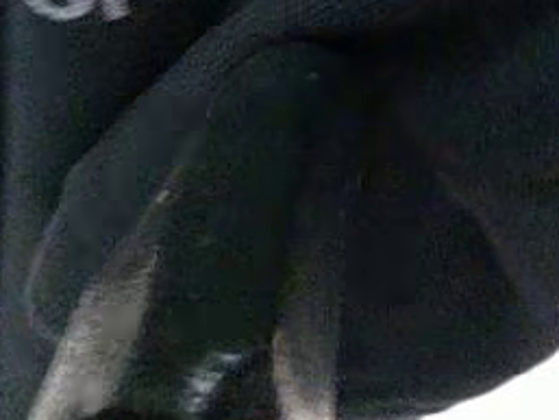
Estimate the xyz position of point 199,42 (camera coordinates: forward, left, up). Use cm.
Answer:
(9.9, 0.9, 1.9)

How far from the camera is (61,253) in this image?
5.14 inches

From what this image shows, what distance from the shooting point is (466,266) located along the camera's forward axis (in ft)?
0.338

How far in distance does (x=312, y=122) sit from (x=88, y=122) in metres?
0.055

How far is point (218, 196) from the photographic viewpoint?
0.226ft

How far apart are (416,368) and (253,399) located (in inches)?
2.50

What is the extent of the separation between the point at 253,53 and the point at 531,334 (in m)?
0.052

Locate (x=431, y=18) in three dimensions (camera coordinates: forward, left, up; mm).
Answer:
(79, -14, 18)

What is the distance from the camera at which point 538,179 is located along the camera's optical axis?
7.9 cm

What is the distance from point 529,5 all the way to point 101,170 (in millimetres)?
65

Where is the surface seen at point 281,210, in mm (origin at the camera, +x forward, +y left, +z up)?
(68, 0, 0)

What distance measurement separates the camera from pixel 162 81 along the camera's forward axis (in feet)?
0.345

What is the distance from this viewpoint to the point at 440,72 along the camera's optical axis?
83 millimetres

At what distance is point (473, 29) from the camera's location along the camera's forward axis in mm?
77

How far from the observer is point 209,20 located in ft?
0.359

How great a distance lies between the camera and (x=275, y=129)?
7.7cm
